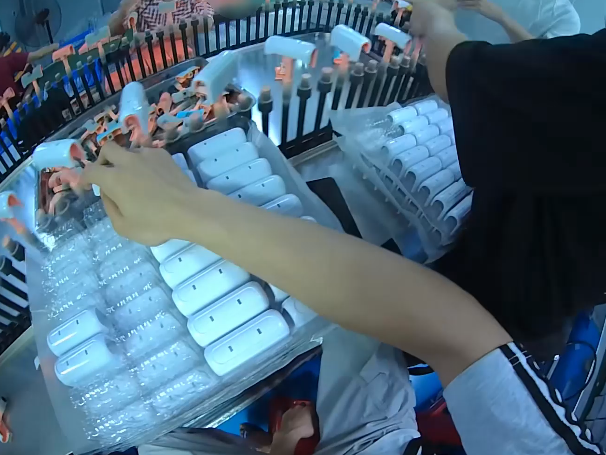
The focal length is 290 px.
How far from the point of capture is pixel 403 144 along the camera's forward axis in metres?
0.466

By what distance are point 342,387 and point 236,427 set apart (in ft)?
2.722

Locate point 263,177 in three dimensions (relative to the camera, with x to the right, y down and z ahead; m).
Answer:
(-0.044, -0.055, 0.312)

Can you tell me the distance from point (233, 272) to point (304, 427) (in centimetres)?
45.5

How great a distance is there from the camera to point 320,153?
0.559m

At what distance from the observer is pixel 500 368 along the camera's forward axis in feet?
0.490

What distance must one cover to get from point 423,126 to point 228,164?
40.0 cm

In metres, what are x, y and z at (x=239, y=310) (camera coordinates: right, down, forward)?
(-0.055, 0.069, 0.233)

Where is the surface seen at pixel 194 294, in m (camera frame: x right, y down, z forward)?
(-0.097, 0.057, 0.237)

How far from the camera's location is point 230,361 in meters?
0.211

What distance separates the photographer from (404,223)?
49.9 centimetres

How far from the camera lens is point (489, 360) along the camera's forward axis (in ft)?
0.514

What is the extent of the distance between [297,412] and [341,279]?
1.656 feet

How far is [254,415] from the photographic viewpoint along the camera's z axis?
1049 millimetres

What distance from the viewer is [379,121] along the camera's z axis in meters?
0.501

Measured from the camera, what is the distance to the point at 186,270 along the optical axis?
24.8 centimetres
